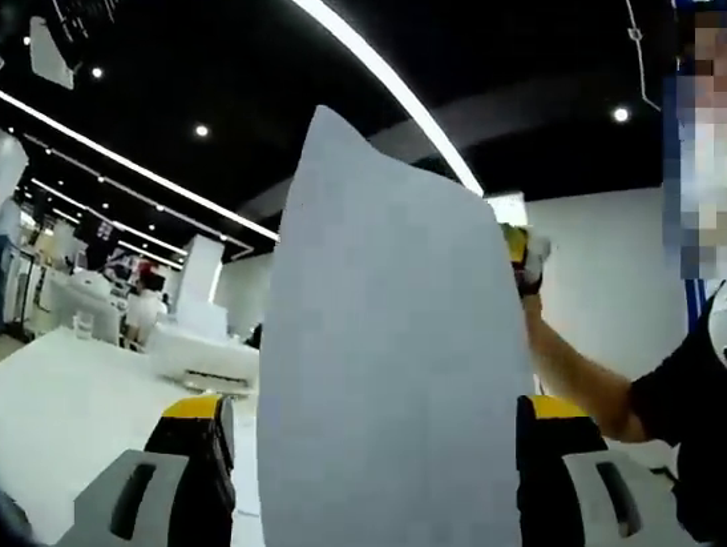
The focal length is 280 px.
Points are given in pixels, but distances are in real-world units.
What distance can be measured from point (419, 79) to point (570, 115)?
1.312 m

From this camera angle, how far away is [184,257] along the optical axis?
5375mm

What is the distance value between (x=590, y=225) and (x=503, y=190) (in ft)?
3.578

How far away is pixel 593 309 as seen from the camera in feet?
5.399

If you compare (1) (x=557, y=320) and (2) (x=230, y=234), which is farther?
(2) (x=230, y=234)

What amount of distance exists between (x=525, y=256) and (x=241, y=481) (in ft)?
1.479

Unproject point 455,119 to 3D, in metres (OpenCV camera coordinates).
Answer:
(0.772, -1.299, 2.019)

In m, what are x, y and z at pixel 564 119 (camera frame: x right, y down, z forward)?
(1.675, -1.283, 1.624)

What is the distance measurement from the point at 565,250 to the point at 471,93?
1520mm

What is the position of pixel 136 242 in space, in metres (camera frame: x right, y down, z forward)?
(-5.179, -0.670, 4.795)

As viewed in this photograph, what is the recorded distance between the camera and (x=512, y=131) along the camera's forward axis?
6.434 feet

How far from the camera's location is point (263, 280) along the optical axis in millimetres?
5246

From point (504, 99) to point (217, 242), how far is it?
575.8 centimetres

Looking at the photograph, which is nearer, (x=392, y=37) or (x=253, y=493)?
(x=253, y=493)

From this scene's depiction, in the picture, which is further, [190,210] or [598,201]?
[190,210]

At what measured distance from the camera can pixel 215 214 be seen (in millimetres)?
4560

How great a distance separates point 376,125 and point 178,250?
205.76 inches

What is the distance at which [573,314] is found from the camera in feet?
5.770

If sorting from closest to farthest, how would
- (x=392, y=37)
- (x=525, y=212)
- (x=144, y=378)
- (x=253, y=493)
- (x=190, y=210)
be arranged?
1. (x=253, y=493)
2. (x=144, y=378)
3. (x=392, y=37)
4. (x=525, y=212)
5. (x=190, y=210)

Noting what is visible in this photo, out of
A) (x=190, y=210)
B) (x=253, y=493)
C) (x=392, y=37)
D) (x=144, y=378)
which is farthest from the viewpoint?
(x=190, y=210)

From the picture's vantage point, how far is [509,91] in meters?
1.598

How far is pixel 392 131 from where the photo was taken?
2.415 metres

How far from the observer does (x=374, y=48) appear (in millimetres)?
1249
